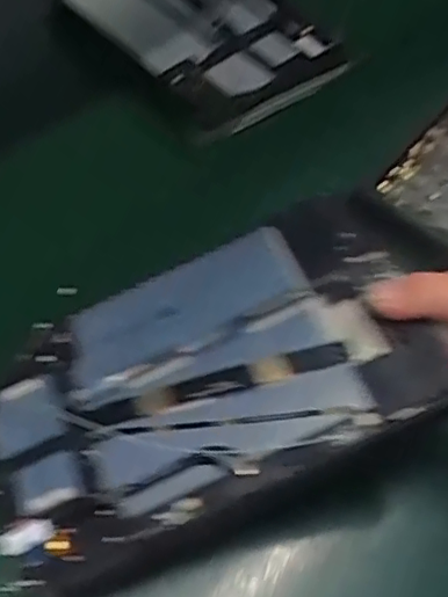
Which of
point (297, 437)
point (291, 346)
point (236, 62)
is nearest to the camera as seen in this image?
point (297, 437)

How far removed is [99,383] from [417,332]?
17.0cm

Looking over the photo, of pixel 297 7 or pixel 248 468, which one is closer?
pixel 248 468

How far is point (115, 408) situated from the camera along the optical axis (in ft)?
1.19

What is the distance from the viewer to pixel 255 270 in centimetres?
38.4

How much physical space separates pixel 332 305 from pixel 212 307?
65mm

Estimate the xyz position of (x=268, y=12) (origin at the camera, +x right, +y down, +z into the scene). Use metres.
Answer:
(0.038, -0.240, 0.614)

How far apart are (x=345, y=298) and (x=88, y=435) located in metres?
0.15

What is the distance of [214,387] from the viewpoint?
0.35 metres

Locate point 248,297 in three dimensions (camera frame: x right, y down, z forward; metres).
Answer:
(0.014, 0.000, 0.377)

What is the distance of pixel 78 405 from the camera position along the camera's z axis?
1.218 ft

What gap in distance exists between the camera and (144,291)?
1.336 ft

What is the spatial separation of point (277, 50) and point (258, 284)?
28.4 centimetres

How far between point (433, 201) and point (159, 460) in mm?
292

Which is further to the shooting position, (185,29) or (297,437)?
(185,29)

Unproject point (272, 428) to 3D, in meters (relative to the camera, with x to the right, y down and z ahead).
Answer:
(0.023, 0.064, 0.333)

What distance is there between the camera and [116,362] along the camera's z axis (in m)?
0.38

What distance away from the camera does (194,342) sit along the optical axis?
373 millimetres

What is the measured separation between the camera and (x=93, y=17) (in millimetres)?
597

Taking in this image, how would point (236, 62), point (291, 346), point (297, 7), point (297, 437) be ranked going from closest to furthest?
point (297, 437) < point (291, 346) < point (236, 62) < point (297, 7)

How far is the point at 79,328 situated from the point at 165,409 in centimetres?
8.0

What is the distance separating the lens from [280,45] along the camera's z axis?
58.8 centimetres
